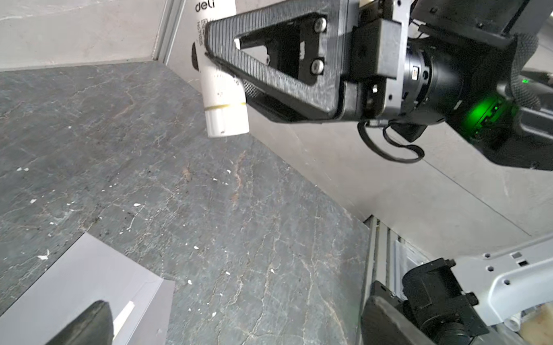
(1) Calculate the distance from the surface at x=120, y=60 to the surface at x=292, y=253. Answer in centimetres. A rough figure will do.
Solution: 59cm
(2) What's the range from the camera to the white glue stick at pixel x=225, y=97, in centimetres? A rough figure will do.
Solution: 15cm
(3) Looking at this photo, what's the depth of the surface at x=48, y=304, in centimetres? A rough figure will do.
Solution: 24cm
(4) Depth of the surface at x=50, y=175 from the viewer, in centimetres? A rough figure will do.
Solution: 32cm
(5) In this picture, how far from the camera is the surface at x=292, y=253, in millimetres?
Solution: 482mm
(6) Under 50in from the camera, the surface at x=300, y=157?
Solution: yes
